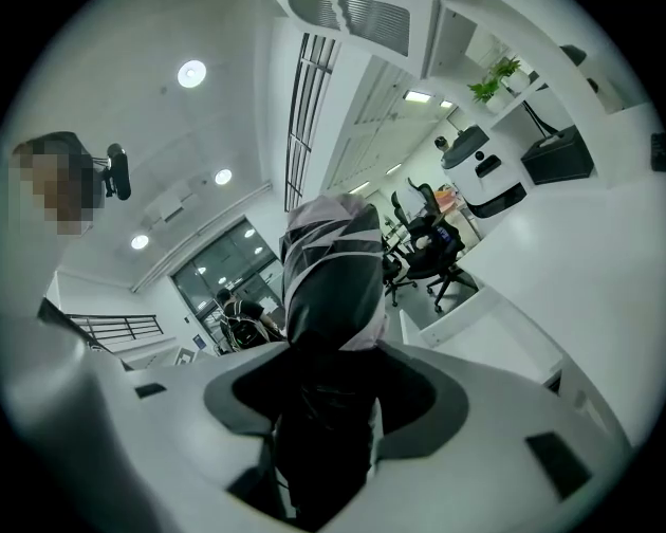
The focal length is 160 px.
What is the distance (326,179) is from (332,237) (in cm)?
342.2

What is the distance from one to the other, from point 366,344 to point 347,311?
0.081 ft

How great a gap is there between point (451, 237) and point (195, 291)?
6378mm

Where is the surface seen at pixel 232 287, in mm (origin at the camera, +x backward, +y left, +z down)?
(-4625, 3264, 672)

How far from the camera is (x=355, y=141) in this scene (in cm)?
271.3

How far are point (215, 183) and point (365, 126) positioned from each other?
166.69 inches

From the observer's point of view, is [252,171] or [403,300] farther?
[252,171]

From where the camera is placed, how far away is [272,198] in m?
5.17

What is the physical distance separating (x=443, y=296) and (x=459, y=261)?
123.2 cm

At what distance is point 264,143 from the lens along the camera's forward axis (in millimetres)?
3560

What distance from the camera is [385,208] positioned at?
6.42m

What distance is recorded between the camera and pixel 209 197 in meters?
3.86

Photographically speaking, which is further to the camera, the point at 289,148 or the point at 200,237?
the point at 200,237

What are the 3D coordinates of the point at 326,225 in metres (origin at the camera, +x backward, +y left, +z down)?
(-0.102, 0.005, -0.027)

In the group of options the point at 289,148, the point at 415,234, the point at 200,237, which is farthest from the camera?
the point at 200,237

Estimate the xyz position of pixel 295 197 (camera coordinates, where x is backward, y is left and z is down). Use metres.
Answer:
(-4.319, 1.087, -2.007)

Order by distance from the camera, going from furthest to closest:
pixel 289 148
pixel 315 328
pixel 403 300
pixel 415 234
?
pixel 289 148 > pixel 403 300 > pixel 415 234 > pixel 315 328

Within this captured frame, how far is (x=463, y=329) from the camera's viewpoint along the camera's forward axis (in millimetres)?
407

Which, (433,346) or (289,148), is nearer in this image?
(433,346)

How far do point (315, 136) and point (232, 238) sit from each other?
4.22 meters

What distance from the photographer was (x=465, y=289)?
1.17 metres

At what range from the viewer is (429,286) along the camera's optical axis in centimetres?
158.2

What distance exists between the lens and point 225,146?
303.4 centimetres
